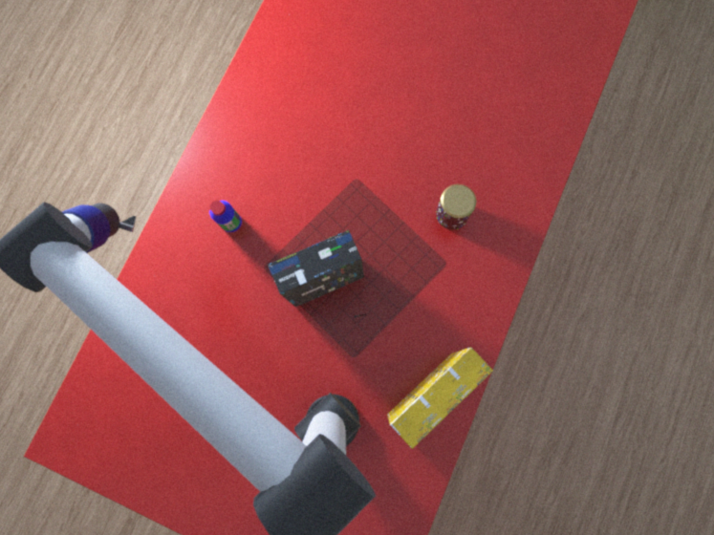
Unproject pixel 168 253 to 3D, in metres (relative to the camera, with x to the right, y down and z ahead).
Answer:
(-0.428, -0.032, 1.319)

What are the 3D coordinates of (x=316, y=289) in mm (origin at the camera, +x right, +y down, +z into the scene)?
(-83, 46, 1196)

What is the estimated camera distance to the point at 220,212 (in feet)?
3.972

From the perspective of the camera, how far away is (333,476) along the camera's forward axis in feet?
1.860

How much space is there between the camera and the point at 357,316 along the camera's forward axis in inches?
50.12

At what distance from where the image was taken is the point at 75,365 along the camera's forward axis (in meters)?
1.279

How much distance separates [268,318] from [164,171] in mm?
1065

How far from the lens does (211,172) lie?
4.436 feet

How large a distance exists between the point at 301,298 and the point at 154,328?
535 mm

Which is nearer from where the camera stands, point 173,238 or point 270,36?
point 173,238

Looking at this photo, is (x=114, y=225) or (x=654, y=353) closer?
(x=114, y=225)

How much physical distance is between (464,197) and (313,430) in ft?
1.952

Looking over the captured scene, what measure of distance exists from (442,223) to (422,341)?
0.873 feet

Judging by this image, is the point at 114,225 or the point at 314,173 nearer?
the point at 114,225

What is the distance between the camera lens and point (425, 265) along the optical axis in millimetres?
1293

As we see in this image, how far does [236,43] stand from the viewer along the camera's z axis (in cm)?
218.9

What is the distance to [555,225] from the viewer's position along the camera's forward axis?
201.5cm
